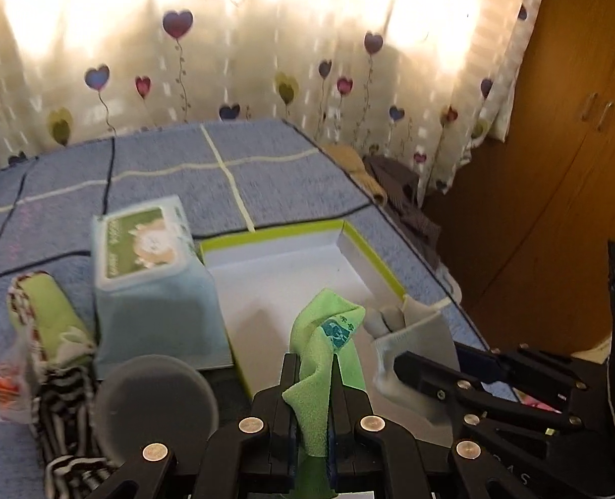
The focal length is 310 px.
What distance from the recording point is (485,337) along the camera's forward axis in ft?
3.147

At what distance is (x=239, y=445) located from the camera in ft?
0.213

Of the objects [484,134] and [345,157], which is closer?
[345,157]

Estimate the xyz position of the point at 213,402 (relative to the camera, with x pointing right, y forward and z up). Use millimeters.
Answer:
(-49, 141, -78)

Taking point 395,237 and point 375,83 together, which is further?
point 375,83

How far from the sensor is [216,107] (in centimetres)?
58.2

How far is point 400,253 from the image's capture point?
13.39 inches

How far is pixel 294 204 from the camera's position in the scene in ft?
1.268

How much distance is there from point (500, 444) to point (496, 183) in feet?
3.148

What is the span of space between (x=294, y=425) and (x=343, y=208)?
0.333m

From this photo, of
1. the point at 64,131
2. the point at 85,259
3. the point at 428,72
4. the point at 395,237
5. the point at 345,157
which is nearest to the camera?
the point at 85,259

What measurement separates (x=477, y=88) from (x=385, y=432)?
919 mm

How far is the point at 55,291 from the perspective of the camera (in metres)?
0.199

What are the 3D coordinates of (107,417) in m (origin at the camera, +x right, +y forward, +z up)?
(-0.105, 0.119, -0.083)

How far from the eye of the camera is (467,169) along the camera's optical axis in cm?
91.2

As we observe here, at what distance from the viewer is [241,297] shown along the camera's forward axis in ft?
0.860

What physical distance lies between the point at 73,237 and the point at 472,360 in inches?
15.20

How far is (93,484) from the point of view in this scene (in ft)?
0.330

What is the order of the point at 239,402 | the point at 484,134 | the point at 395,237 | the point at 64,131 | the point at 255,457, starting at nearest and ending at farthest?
the point at 255,457
the point at 239,402
the point at 395,237
the point at 64,131
the point at 484,134

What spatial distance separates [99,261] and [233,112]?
20.37 inches

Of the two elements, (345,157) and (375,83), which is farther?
(375,83)

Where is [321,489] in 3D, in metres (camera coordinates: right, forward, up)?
(0.005, 0.079, -0.078)

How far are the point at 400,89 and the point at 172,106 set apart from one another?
594 mm
